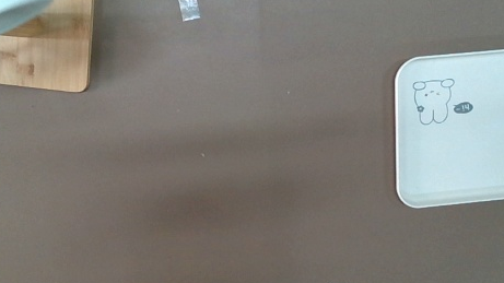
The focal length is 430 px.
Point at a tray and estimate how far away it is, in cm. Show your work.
Location: (487, 119)
Edge pixels: (481, 51), (495, 199)
Span in the image = √((495 - 481)² + (199 - 51)²) = 149 px
Actual span ≈ 22.2 cm
Distance = focal length · actual span / span in the image = 430 · 22.2 / 149 = 64.1 cm
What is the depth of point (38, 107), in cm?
57.5
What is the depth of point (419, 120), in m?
0.602
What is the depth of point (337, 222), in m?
0.625
